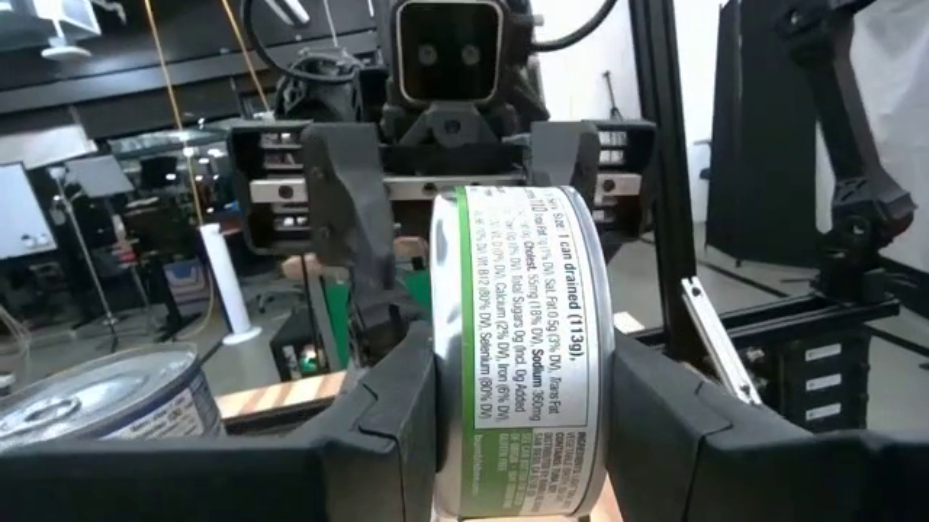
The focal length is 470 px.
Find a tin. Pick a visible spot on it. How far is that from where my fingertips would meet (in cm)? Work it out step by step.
Where the fingertips would meet: at (512, 347), depth ≈ 11.0 cm
Tin: at (520, 289), depth ≈ 8.7 cm
Ahead = object depth - fingertip depth = 8.7 - 11.0 = -2.3 cm
Right of the fingertips ≈ -0.1 cm
Down from the fingertips ≈ -1.5 cm
Straight-line distance = sqrt(ahead^2 + right^2 + down^2) = sqrt((-2.3)^2 + (-0.1)^2 + (-1.5)^2) = 2.7 cm
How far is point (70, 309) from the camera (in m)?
4.087
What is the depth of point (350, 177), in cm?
17.2
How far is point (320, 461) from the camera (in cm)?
3.6
